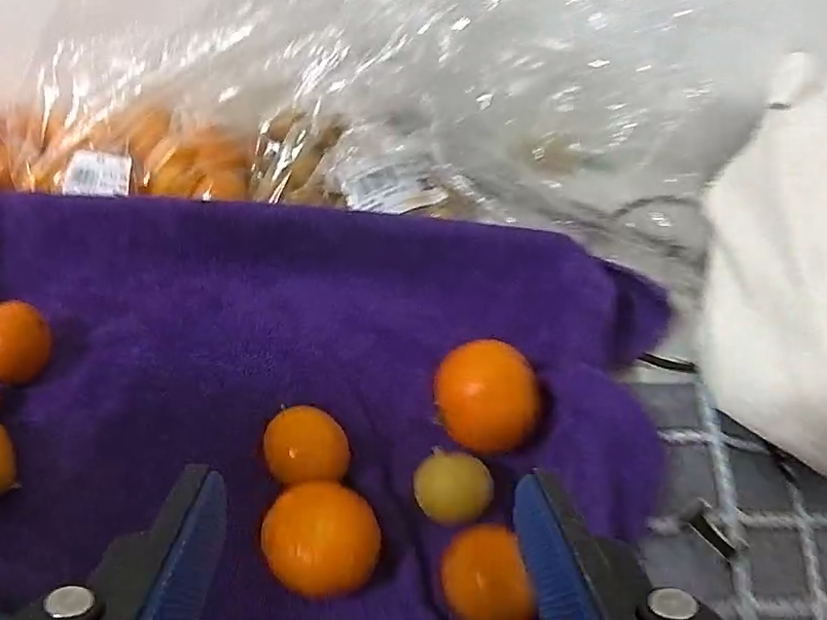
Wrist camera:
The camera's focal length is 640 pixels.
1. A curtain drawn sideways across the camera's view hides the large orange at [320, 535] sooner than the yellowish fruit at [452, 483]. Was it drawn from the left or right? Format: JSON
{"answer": "left"}
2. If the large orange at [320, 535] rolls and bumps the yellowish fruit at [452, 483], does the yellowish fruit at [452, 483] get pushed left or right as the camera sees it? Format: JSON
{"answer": "right"}
